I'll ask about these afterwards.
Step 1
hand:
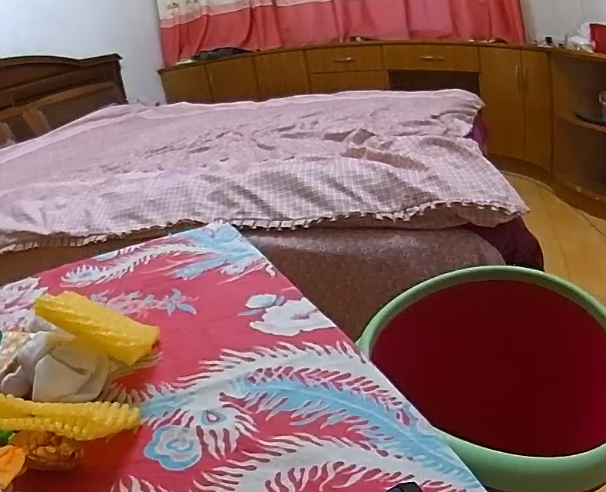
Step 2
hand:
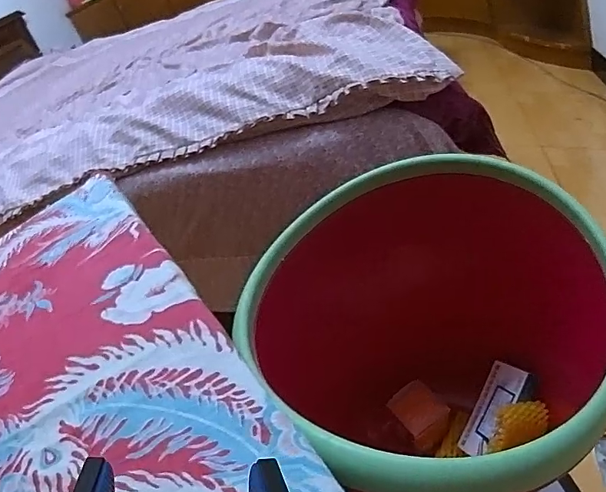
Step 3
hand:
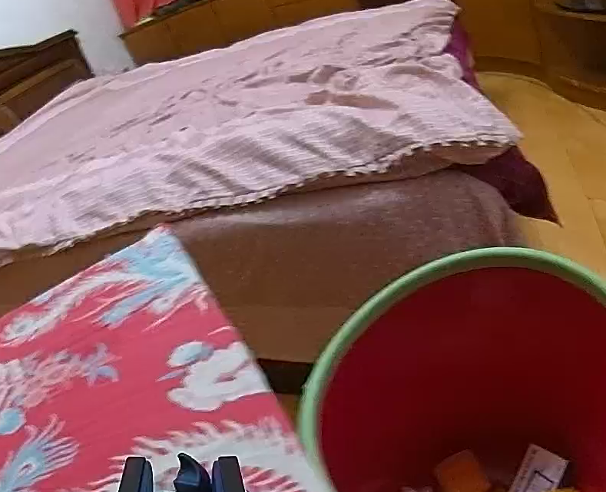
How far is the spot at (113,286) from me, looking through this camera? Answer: 17.1 inches.
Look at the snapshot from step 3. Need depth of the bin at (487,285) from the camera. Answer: 13.6 inches.
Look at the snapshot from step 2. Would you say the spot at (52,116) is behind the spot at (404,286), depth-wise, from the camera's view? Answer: Yes.
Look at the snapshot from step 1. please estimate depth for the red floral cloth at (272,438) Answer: 9.7 inches.
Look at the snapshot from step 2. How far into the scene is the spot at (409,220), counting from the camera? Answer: 14.4 inches.
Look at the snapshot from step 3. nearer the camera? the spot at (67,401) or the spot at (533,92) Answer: The spot at (67,401).
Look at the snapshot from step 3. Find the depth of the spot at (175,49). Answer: 122.3 inches.
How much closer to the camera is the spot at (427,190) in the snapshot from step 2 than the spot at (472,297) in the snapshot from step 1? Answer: 3.6 inches.
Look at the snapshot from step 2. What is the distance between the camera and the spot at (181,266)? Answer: 31.6 inches.
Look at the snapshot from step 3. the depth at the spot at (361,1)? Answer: 104.0 inches.
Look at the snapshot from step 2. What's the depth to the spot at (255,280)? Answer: 12.1 inches.
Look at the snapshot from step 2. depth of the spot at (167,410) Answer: 8.1 inches.
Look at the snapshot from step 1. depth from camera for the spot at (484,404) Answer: 18.6 inches.
